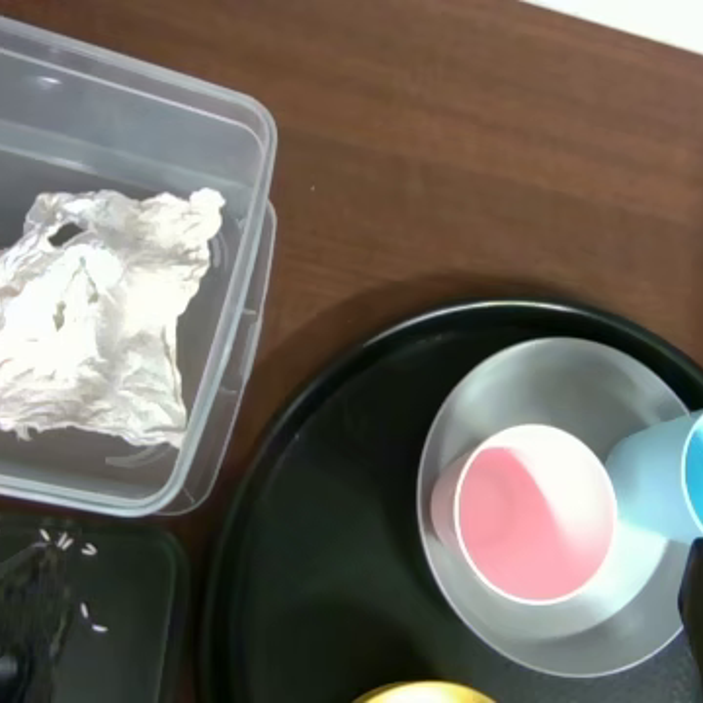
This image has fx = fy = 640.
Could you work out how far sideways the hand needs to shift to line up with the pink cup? 6.8 cm right
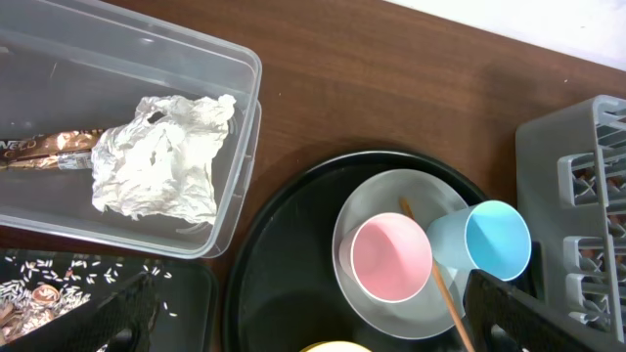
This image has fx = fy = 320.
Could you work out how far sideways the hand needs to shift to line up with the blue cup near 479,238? 18.1 cm right
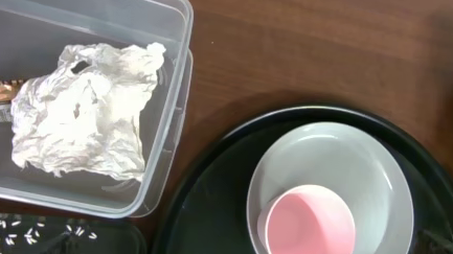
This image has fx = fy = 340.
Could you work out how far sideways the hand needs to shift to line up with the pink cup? 5.9 cm right
